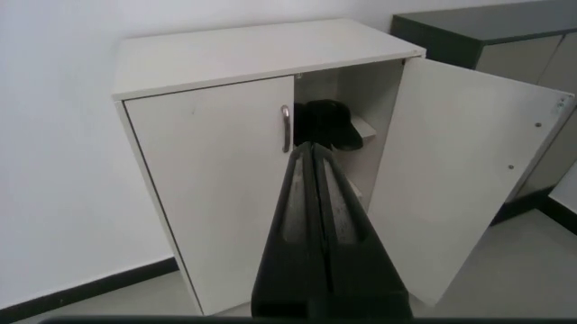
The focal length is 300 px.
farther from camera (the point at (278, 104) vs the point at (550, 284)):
The point at (550, 284)
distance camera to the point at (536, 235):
51.6 inches
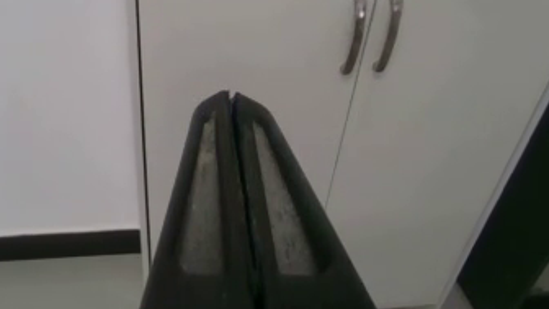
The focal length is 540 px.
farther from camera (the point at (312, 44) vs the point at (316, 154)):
The point at (316, 154)
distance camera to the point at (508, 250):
40.4 inches
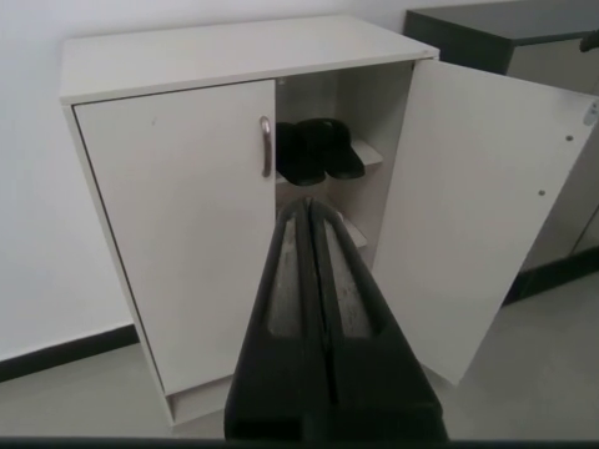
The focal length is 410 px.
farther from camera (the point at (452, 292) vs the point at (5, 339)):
The point at (5, 339)
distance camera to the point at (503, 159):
23.3 inches
